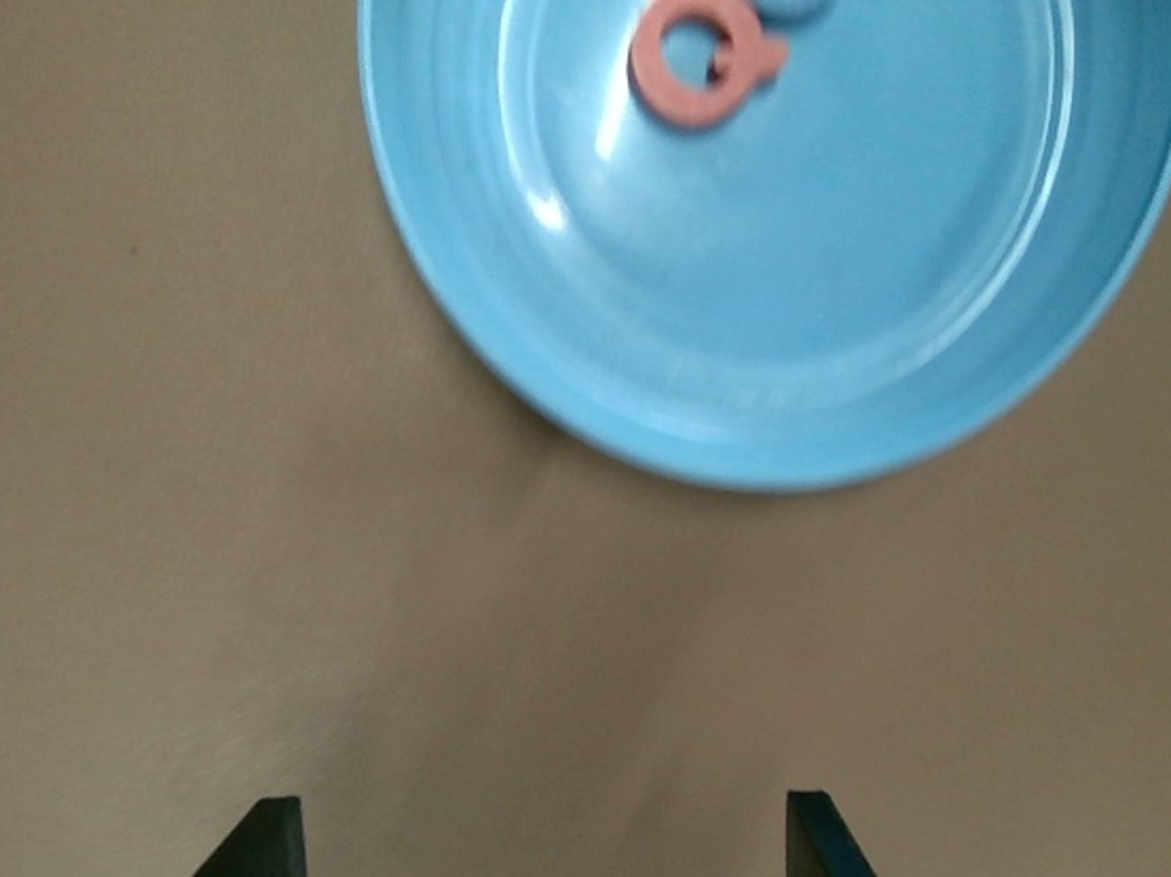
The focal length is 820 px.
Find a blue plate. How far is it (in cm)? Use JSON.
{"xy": [797, 294], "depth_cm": 21.8}
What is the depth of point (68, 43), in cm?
19.8
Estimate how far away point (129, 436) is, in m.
0.218
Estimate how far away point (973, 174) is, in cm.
21.5
